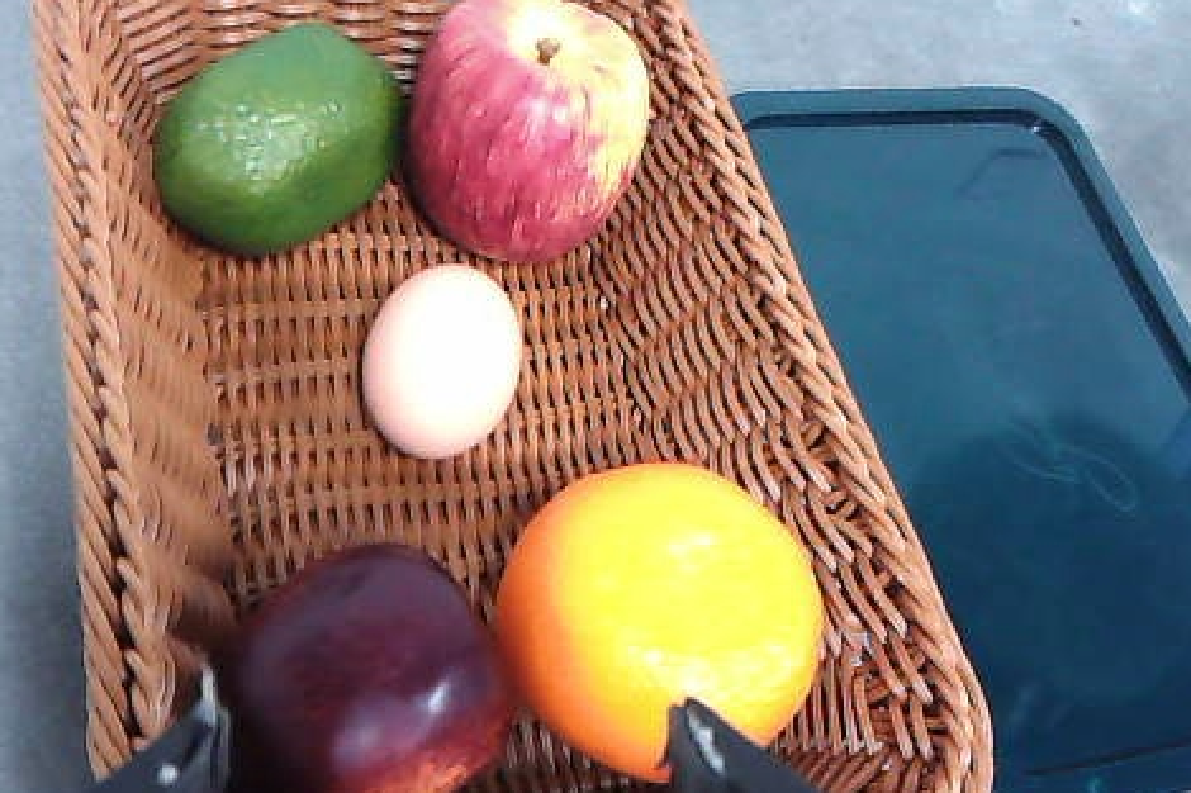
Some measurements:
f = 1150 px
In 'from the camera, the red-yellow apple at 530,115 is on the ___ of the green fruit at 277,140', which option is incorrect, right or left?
Left.
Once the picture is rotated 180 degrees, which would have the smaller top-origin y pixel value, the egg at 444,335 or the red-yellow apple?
The egg.
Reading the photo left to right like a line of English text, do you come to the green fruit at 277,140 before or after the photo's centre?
Before.
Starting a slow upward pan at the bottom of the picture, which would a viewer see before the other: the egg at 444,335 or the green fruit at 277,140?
The egg.
